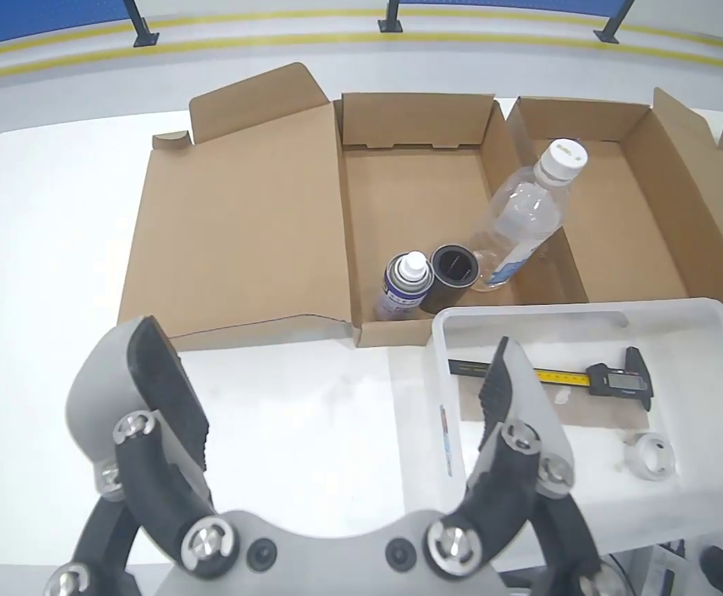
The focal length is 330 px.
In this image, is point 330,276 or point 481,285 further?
point 481,285

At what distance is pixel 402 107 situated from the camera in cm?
45.4

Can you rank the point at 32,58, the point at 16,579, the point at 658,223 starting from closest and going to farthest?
1. the point at 16,579
2. the point at 658,223
3. the point at 32,58

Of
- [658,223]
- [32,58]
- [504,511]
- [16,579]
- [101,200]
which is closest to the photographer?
[504,511]

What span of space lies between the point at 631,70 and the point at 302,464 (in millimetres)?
2961

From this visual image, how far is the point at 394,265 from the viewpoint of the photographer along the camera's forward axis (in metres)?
0.304

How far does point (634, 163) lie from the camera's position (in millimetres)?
524

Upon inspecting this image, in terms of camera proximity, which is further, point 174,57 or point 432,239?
point 174,57

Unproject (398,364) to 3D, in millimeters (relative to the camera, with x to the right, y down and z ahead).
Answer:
(41, 74, 369)

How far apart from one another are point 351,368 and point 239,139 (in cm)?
34.3

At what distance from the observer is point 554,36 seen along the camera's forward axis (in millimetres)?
2177

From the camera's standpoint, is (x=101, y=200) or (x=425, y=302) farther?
(x=101, y=200)

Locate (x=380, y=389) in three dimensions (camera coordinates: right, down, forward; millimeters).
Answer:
(20, 99, 356)

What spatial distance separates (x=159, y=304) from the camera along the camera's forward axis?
13.93 inches

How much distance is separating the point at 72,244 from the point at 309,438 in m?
0.394

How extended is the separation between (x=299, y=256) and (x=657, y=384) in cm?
43.6

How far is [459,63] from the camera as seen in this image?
78.48 inches

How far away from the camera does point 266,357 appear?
358 mm

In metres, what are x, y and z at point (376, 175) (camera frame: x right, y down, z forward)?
(0.020, -0.171, 0.475)

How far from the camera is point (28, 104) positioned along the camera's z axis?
161.7 cm

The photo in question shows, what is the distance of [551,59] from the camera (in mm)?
2086

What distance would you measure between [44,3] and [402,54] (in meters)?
2.084

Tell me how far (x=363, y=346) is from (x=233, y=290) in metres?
0.154
